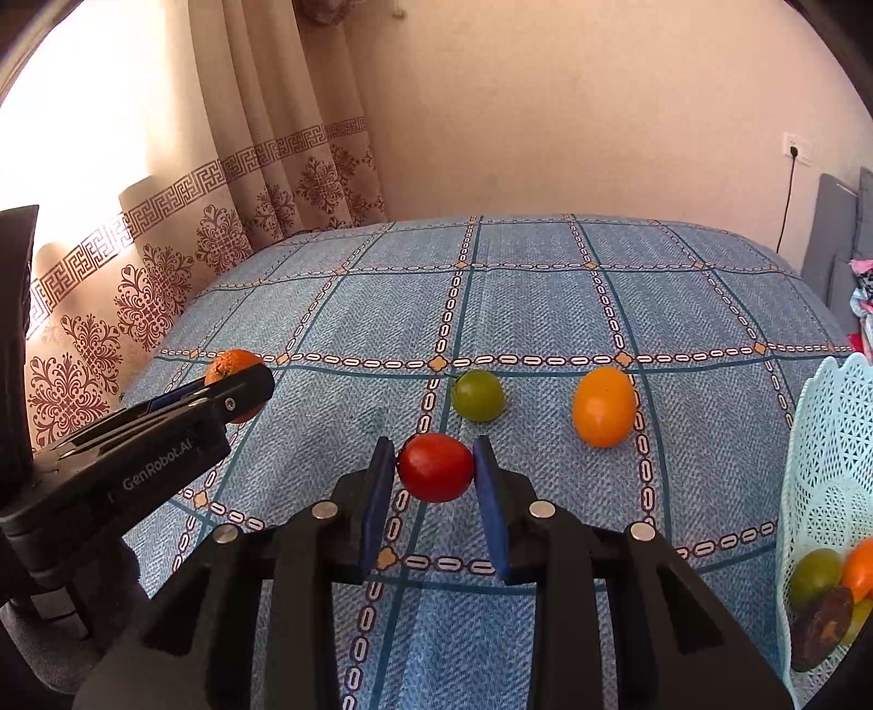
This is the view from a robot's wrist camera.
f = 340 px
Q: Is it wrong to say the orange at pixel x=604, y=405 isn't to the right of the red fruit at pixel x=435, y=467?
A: yes
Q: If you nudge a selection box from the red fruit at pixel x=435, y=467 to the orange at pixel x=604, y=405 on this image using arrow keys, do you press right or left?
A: right
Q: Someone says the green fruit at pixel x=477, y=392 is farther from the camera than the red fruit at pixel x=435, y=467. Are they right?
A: yes
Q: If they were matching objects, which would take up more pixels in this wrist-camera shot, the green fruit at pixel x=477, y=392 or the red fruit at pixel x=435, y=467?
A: the red fruit
